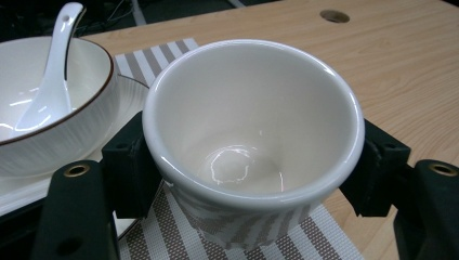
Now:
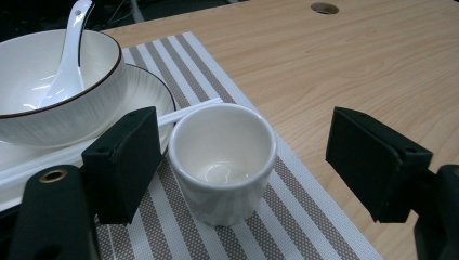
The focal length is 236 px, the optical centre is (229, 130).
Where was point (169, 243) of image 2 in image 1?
out of view
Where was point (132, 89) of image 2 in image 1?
[126, 104]
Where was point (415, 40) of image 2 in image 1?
[431, 54]
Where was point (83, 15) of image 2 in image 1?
[72, 21]
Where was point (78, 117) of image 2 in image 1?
[58, 146]
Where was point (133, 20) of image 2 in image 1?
[133, 18]
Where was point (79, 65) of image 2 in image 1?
[66, 79]
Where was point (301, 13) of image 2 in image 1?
[310, 21]
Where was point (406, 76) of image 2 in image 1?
[424, 94]
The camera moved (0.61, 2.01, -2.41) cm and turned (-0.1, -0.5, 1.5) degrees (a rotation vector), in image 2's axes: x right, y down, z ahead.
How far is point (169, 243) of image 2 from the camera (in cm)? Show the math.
Same point in image 1: out of view, so can't triangulate
Depth by eye ≈ 16.7 cm
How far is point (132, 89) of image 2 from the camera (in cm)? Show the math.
Same point in image 1: (126, 104)
Lens distortion: small
With the camera's turn undone = (126, 104) rotated by (0.1, 0.5, -1.5) degrees = (128, 106)
Parallax in y = 106 - 89 = 17 px
Pixels from centre = 106 - 130 = -24 px
Depth = (focal length × move down - pixels from centre × move ahead) / parallax = (236 × 2.01 - (-24) × (-2.41)) / 17 = (474.36 - 57.84) / 17 = 416.52 / 17 = 24.5 cm
